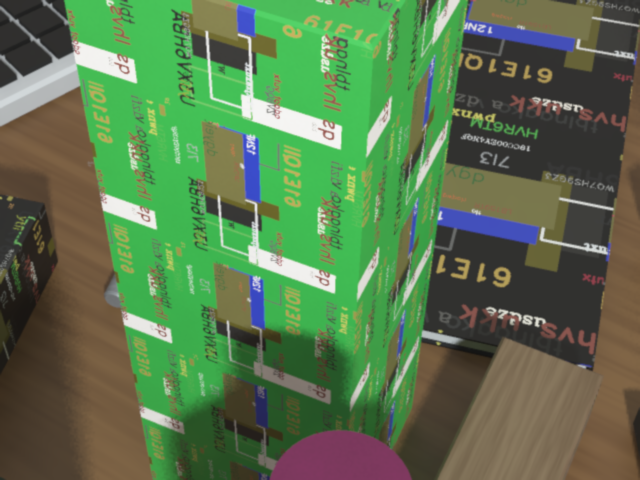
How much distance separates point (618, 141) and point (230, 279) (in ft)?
0.907

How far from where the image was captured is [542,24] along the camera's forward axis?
58.6 centimetres

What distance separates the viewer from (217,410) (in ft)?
1.203

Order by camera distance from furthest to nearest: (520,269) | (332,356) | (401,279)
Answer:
(520,269), (401,279), (332,356)

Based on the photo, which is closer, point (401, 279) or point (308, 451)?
point (308, 451)

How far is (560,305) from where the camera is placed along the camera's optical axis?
1.544ft

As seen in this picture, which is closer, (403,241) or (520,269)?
(403,241)

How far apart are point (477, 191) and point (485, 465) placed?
0.151 meters

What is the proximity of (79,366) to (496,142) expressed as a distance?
0.209 m

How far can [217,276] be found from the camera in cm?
31.4

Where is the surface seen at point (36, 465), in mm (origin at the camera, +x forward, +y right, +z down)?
(430, -104, 82)

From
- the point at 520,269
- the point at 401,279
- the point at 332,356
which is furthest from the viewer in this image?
the point at 520,269

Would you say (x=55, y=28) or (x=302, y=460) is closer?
(x=302, y=460)

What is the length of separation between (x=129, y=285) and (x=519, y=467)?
0.149 meters

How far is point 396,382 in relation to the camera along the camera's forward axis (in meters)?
0.394

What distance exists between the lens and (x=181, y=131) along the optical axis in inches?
10.91

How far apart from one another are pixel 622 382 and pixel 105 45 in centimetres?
27.2

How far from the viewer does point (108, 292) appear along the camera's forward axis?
1.546ft

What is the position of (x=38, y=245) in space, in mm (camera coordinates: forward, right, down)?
(467, -112, 2)

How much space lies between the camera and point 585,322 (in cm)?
46.5

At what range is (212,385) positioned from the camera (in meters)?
0.357

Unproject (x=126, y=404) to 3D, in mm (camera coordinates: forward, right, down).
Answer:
(448, -74, 63)
